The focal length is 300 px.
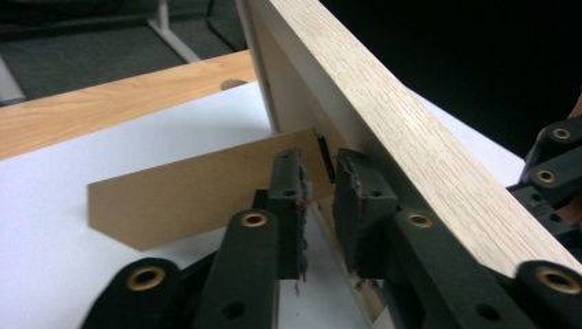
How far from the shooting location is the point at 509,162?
17.43 inches

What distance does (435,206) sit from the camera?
92 mm

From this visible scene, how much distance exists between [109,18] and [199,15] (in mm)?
513

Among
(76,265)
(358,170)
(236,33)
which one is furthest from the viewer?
(236,33)

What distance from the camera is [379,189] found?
3.10 inches

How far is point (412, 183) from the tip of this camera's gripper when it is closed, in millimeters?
38

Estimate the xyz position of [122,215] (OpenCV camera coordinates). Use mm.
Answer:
(-124, 38, 218)

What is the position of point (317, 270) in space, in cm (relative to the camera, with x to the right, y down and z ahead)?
(2.3, 9.0, 25.2)

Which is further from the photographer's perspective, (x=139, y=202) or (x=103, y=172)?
(x=103, y=172)

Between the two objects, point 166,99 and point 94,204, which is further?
point 166,99

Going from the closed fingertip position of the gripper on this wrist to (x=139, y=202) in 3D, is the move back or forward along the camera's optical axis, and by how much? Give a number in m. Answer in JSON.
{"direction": "forward", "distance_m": 0.098}

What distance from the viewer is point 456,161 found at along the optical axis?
0.101m

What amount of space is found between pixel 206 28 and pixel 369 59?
6.329ft

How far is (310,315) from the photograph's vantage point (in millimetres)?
225

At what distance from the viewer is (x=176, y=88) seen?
0.401 metres

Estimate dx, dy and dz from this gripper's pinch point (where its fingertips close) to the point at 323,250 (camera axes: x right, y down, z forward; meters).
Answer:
(0.019, 0.069, 0.153)

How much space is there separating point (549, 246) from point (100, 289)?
24.5 centimetres

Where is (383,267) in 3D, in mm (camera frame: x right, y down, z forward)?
(24, 27, 78)

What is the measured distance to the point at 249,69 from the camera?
476 millimetres

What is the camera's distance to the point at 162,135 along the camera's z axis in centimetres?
31.3

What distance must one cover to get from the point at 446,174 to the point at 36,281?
255 mm

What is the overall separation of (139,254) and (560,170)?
252 millimetres

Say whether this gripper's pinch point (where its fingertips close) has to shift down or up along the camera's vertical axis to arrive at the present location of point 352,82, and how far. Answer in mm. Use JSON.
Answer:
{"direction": "up", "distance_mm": 36}

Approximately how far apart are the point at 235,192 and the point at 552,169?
166 mm

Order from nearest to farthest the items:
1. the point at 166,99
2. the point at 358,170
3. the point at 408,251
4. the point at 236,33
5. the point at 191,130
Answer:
the point at 408,251 < the point at 358,170 < the point at 191,130 < the point at 166,99 < the point at 236,33

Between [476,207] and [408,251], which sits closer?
[408,251]

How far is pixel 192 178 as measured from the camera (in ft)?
0.662
